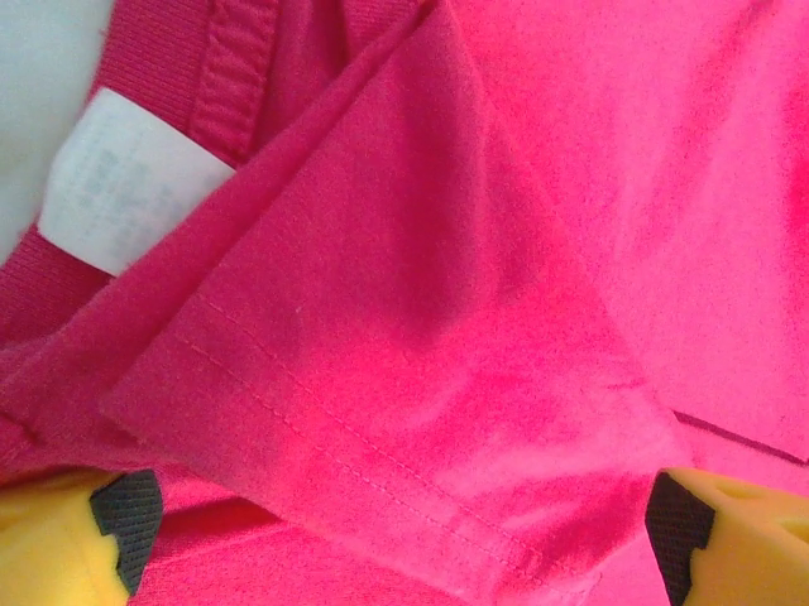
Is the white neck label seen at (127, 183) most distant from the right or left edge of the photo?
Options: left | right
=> right
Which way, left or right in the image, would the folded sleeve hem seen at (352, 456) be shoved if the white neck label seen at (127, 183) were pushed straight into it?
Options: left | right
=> right
